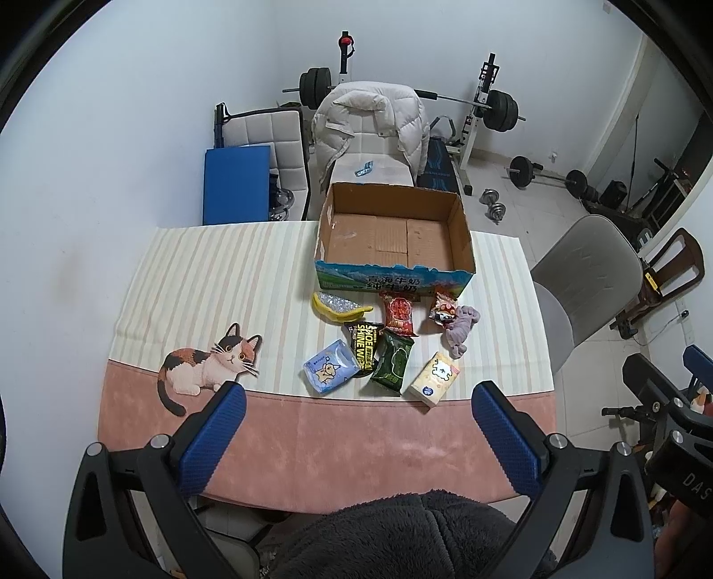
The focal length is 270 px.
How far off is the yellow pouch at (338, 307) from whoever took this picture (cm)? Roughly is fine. About 58 centimeters.
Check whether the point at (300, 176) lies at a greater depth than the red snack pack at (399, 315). Yes.
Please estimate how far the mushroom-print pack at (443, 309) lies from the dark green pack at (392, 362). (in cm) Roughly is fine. About 17 centimeters.
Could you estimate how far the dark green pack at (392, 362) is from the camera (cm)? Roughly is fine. About 50 centimeters.
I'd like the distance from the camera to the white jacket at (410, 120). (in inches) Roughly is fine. About 46 inches.
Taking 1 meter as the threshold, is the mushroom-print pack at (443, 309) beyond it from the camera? No.
